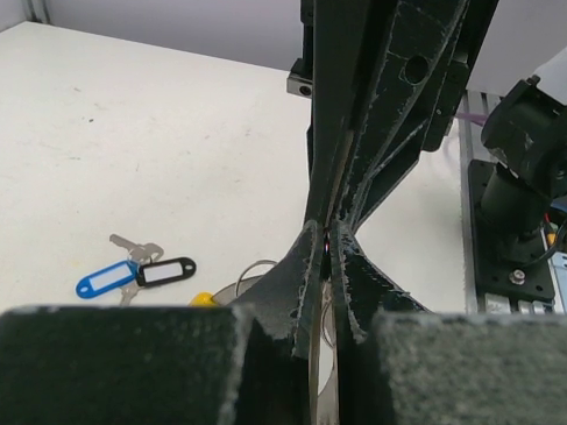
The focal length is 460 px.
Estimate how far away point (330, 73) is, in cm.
15.7
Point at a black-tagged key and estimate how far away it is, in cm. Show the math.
Position in the image: (160, 273)
Endpoints: (137, 277), (195, 266)
Size in pixels = √((195 − 137)² + (277 − 266)²) = 59 px
Actual size ≈ 4.7 cm
Distance = focal length × actual size ÷ size in pixels = 460 × 4.7 ÷ 59 = 36.6 cm
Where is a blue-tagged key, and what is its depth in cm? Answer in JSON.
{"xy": [113, 276], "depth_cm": 37.0}
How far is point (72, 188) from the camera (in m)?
0.45
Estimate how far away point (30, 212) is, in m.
0.42
